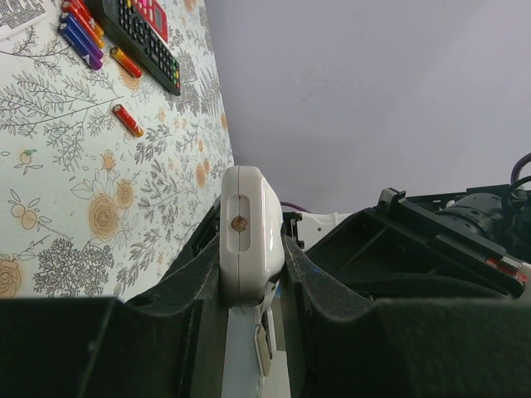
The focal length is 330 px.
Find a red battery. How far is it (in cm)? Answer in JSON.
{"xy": [119, 111], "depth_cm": 31.9}
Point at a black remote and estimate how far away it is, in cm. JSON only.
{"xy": [120, 21], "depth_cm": 30.0}
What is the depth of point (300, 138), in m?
0.777
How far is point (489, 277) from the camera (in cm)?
17.6
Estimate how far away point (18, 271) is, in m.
0.206
